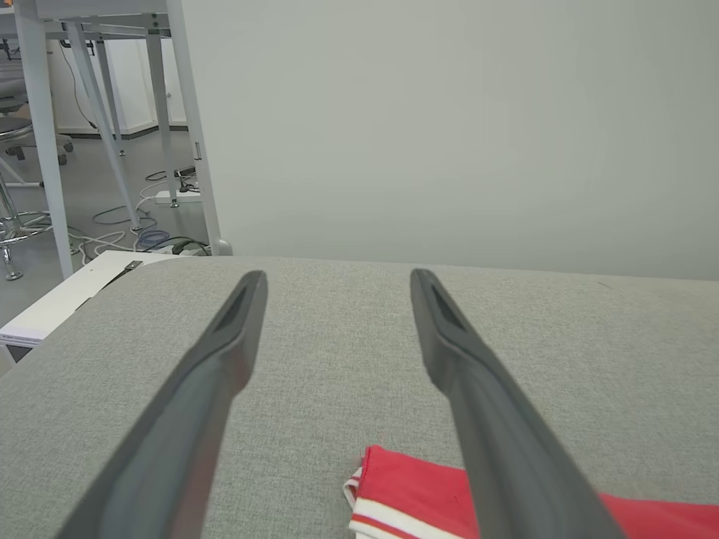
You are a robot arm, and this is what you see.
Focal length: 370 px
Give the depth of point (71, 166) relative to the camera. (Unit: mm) That's 2114 mm.
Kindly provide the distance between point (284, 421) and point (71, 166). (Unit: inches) Around 105.3 in.
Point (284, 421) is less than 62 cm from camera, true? Yes.
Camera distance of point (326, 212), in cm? Around 71.2 cm.
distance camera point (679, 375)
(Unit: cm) The depth is 33.0 cm.
